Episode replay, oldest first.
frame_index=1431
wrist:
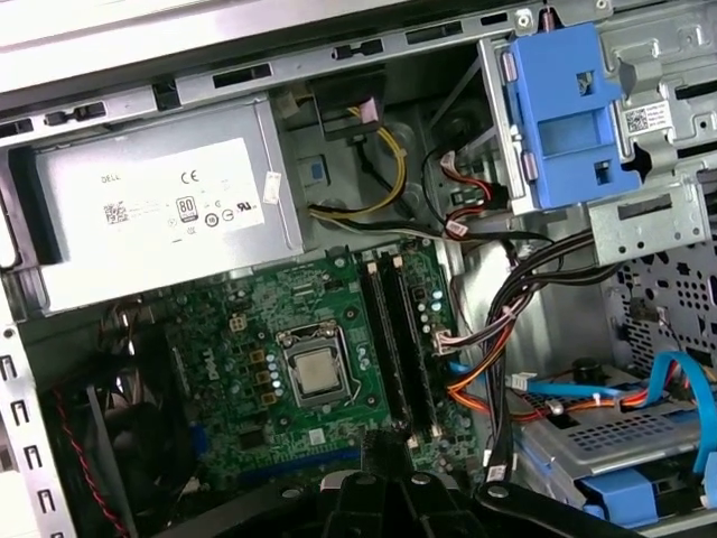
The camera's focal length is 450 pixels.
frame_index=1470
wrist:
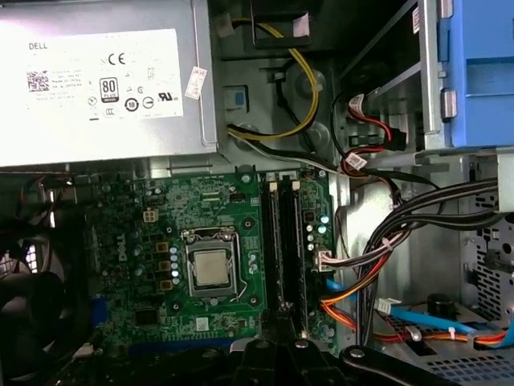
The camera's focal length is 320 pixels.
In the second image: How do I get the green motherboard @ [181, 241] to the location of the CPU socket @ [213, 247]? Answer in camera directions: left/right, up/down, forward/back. Right by 3.1 centimeters, then down by 0.5 centimeters, then back by 0.4 centimeters
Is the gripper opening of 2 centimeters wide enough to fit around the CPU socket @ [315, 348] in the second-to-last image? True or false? False
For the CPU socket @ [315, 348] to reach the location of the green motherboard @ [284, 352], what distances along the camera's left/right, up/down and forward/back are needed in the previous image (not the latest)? Left by 2.5 centimeters, then down by 0.4 centimeters, then back by 0.1 centimeters
